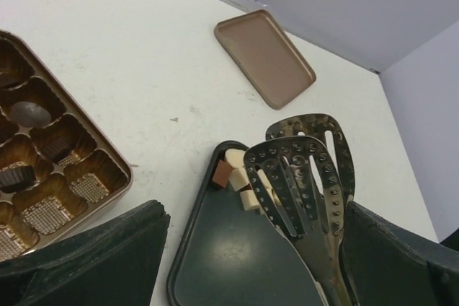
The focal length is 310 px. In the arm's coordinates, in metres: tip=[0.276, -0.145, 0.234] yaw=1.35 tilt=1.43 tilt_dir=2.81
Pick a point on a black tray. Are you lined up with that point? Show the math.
Black tray: pixel (242, 291)
Where the gripper would land if it went straight down: (119, 275)
Gap right in the image ≈ 0.147 m
Gap up in the image ≈ -0.003 m
Image right, in the arm's axes = (cos(yaw), sin(yaw)) = (cos(1.35), sin(1.35)) = (0.219, 0.976)
Image up, in the arm's axes = (-sin(yaw), cos(yaw)) = (-0.976, 0.219)
Move = gap right × image right + gap up × image up = 0.147 × (0.219, 0.976) + (-0.003) × (-0.976, 0.219) = (0.035, 0.143) m
New position = tip + move = (0.276, -0.145) + (0.035, 0.143) = (0.311, -0.002) m
Distance to move = √(0.035² + 0.143²) = 0.147 m
Lined up (within 0.02 m)? 0.147 ≥ 0.02, so no
